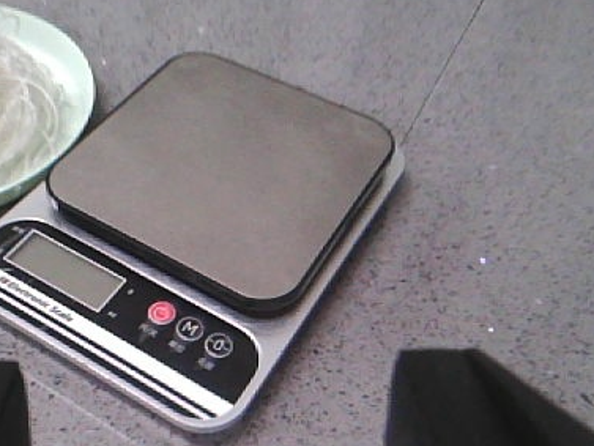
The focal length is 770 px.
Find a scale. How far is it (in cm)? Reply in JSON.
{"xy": [172, 254], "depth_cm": 34.9}
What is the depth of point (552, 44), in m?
0.547
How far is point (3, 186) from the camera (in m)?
0.392
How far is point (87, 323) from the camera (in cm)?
33.7
